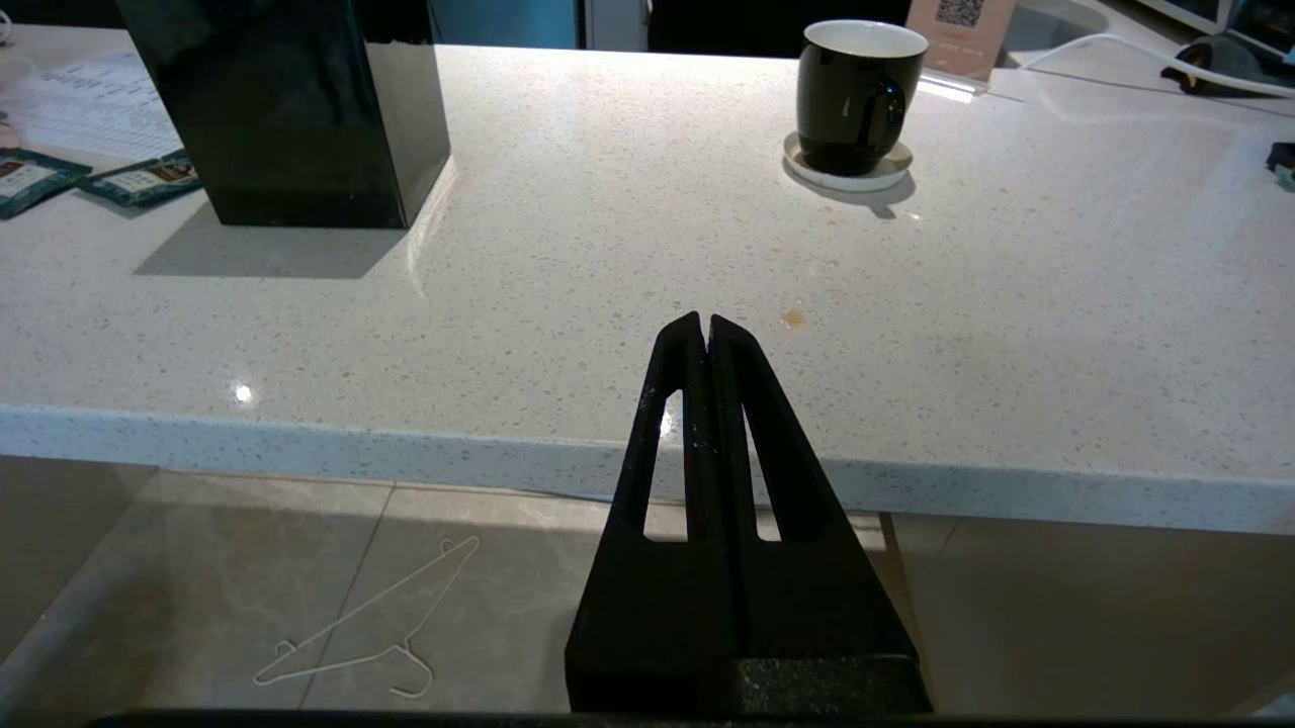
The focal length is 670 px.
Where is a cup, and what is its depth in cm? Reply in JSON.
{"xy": [861, 57], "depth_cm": 47.1}
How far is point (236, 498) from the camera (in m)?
1.31
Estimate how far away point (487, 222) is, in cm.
47.7
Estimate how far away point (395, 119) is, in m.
0.43
